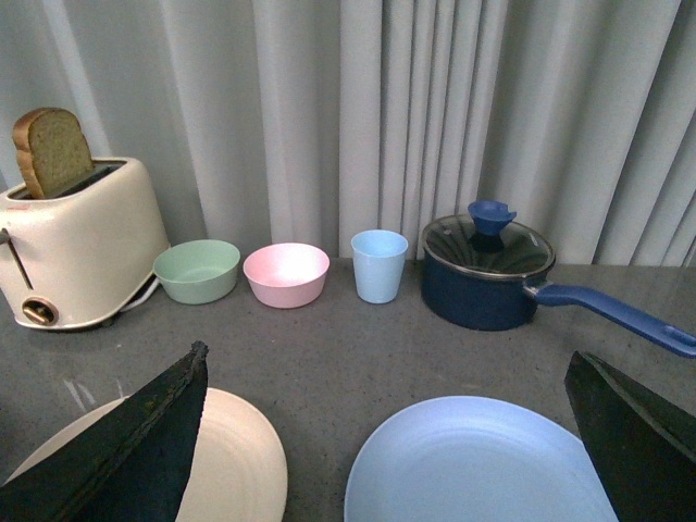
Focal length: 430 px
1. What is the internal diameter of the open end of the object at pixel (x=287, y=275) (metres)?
0.11
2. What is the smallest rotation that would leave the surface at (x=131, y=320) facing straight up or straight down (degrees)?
0
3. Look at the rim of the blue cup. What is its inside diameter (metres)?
0.07
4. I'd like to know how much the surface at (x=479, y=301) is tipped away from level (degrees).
87
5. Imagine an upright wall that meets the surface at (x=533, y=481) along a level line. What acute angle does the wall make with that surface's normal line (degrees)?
6
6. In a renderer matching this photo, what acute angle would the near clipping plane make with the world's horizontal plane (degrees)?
59
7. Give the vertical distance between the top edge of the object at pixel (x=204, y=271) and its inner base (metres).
0.04
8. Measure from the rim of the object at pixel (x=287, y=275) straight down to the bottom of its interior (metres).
0.04
